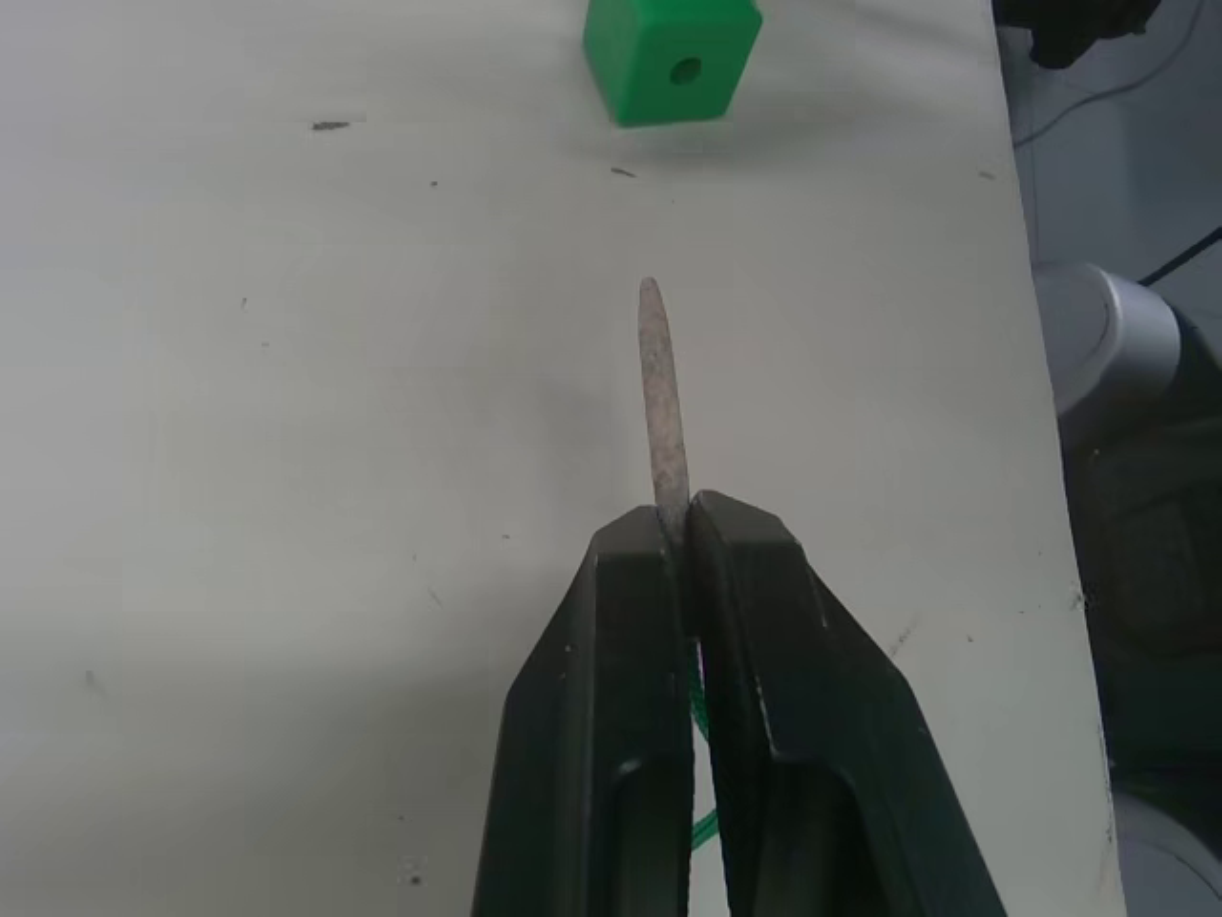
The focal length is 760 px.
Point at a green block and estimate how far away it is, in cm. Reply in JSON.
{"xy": [673, 56], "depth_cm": 15.5}
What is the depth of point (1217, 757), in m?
0.249
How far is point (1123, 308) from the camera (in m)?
0.311
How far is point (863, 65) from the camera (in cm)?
19.5
